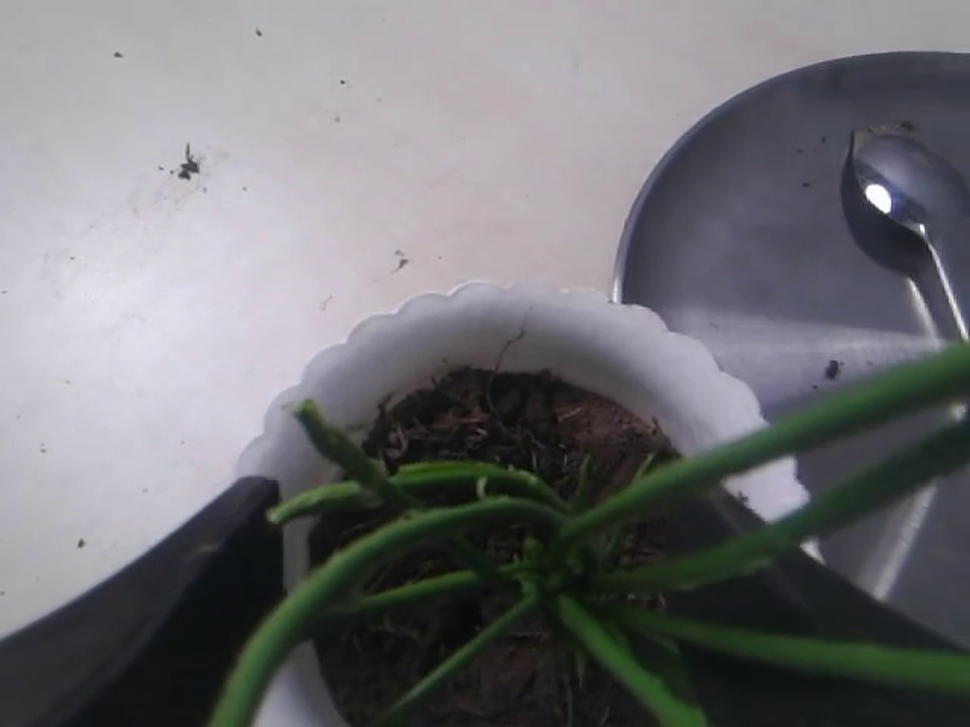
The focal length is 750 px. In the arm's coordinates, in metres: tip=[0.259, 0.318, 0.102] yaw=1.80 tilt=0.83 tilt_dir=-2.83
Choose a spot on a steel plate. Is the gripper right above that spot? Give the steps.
Steel plate: pixel (758, 227)
Spot straight below the gripper: (508, 621)
Gap right in the image ≈ 0.095 m
Gap up in the image ≈ 0.139 m
Image right, in the arm's axes = (cos(yaw), sin(yaw)) = (cos(1.80), sin(1.80)) = (-0.227, 0.974)
Image up, in the arm's axes = (-sin(yaw), cos(yaw)) = (-0.974, -0.227)
Move = gap right * image right + gap up * image up = 0.095 * (-0.227, 0.974) + 0.139 * (-0.974, -0.227) = (-0.157, 0.061) m
Goal = tip + move = (0.259, 0.318) + (-0.157, 0.061) = (0.102, 0.379) m
Distance to move = sqrt((-0.157)^2 + 0.061^2) = 0.168 m
Lined up (within 0.02 m)? 0.168 >= 0.02, so no
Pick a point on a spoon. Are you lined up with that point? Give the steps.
Spoon: pixel (898, 196)
Spot straight below the gripper: (508, 621)
Gap right in the image ≈ 0.146 m
Gap up in the image ≈ 0.149 m
Image right, in the arm's axes = (cos(yaw), sin(yaw)) = (cos(1.80), sin(1.80)) = (-0.227, 0.974)
Image up, in the arm's axes = (-sin(yaw), cos(yaw)) = (-0.974, -0.227)
Move = gap right * image right + gap up * image up = 0.146 * (-0.227, 0.974) + 0.149 * (-0.974, -0.227) = (-0.178, 0.108) m
Goal = tip + move = (0.259, 0.318) + (-0.178, 0.108) = (0.081, 0.426) m
Distance to move = sqrt((-0.178)^2 + 0.108^2) = 0.208 m
Lined up (within 0.02 m)? 0.208 >= 0.02, so no
